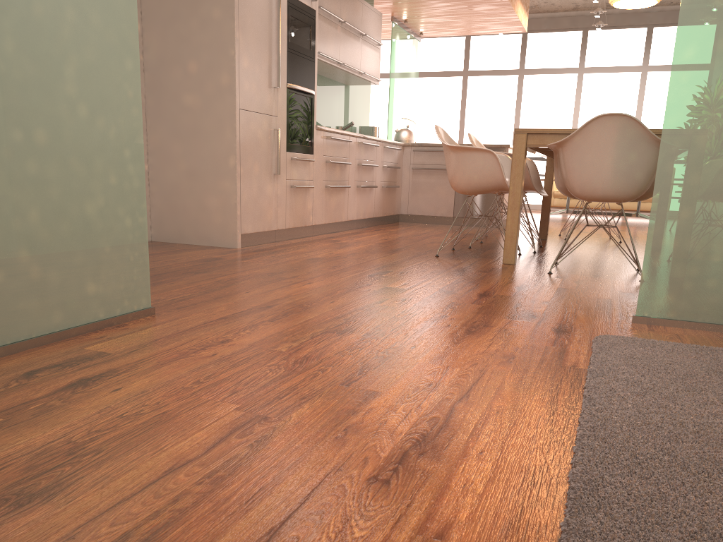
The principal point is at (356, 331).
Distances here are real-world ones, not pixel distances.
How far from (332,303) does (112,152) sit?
0.98m

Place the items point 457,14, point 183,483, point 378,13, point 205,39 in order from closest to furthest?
1. point 183,483
2. point 205,39
3. point 378,13
4. point 457,14

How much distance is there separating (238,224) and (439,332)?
246 centimetres

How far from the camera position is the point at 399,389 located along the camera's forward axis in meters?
1.51

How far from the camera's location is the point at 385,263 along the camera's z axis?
12.3 ft

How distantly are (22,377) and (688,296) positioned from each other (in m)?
2.16

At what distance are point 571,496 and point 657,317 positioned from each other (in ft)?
5.16

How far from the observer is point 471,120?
11743 mm

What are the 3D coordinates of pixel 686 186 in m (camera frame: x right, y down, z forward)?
(1.16, -0.51, 2.19)

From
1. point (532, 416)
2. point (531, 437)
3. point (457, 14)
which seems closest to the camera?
point (531, 437)

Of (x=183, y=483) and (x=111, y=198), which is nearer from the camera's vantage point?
(x=183, y=483)

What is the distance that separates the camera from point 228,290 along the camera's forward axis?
271 cm

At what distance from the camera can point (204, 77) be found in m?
4.04

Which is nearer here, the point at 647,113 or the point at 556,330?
the point at 556,330

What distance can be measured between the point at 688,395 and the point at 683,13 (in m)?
1.40

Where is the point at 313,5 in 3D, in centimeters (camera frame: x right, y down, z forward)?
(-33, -251, 479)

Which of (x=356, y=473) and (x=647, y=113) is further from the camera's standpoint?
(x=647, y=113)

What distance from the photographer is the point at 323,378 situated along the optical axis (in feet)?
5.16

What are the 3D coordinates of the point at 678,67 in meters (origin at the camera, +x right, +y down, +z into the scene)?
(1.10, -0.90, 2.13)

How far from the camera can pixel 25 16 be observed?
1.61 m

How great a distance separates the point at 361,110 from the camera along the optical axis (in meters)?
7.69

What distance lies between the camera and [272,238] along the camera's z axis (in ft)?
15.3

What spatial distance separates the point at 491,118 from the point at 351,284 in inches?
384
